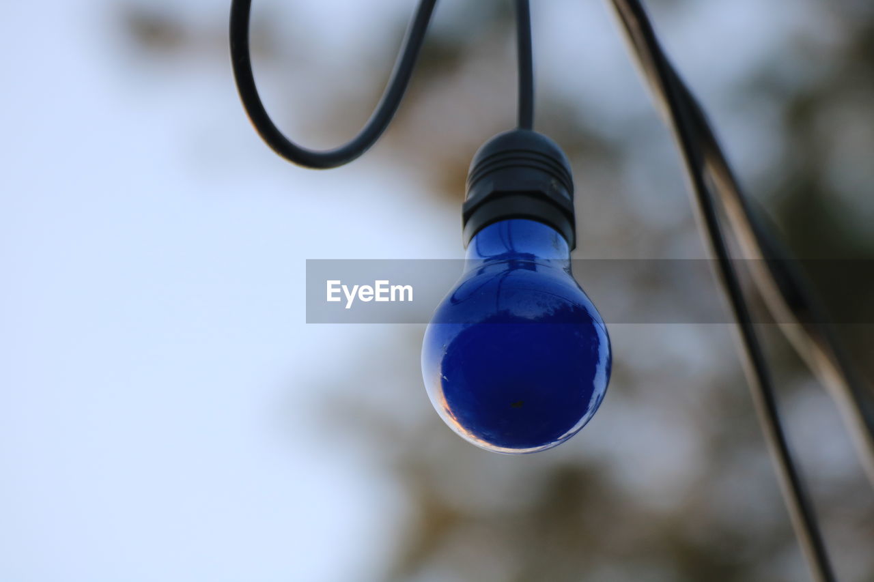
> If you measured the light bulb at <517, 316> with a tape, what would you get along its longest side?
I'd guess 9.8 centimeters.
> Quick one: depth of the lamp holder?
About 32.8 centimeters.
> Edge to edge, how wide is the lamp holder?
Something like 3.7 centimeters.
